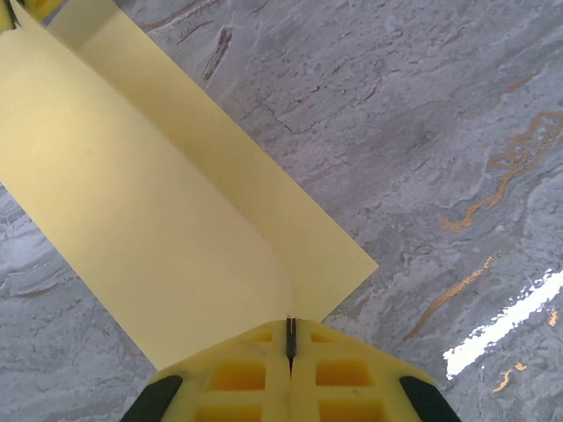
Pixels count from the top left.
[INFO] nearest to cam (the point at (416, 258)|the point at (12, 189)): point at (416, 258)
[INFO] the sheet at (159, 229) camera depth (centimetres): 14.5
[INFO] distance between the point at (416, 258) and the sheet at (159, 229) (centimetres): 10.2
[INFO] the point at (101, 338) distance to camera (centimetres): 14.9
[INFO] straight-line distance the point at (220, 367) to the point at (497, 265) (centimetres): 9.7
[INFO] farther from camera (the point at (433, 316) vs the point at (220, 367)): point at (433, 316)
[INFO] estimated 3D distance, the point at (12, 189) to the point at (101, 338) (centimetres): 8.5
